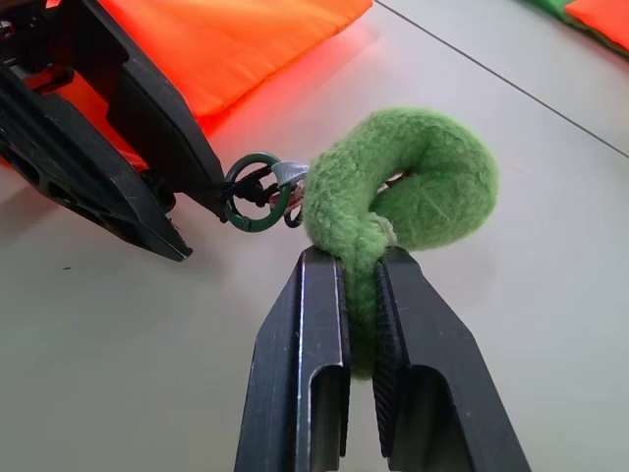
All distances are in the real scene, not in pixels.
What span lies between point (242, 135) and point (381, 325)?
0.401 ft

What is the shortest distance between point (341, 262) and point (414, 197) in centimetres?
2.9

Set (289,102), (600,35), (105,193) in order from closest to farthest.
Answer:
1. (105,193)
2. (289,102)
3. (600,35)

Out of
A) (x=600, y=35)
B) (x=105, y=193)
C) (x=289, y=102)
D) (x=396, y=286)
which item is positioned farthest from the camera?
(x=600, y=35)

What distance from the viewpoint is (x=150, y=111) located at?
0.115 meters

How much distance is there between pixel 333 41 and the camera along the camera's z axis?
22.3 centimetres

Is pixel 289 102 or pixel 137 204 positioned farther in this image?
pixel 289 102

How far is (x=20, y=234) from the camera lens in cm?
12.2

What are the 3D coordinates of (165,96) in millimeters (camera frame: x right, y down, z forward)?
(-43, -42, 115)

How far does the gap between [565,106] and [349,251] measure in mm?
232

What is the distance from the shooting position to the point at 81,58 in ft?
0.390

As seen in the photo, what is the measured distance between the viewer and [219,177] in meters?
0.125

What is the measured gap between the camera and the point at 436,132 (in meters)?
0.091

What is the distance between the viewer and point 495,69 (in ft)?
0.806

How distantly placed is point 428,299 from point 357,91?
159mm

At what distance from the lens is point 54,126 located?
0.095 m

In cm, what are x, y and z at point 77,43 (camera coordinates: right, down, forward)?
(-7.1, -5.9, 11.7)

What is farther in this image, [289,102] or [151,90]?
[289,102]

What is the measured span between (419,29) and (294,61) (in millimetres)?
116

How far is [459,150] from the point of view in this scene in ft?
0.302

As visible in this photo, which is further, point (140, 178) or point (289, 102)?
point (289, 102)

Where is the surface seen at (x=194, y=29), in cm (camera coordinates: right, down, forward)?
(-5.0, -9.0, 16.8)

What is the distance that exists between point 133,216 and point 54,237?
3.9 centimetres
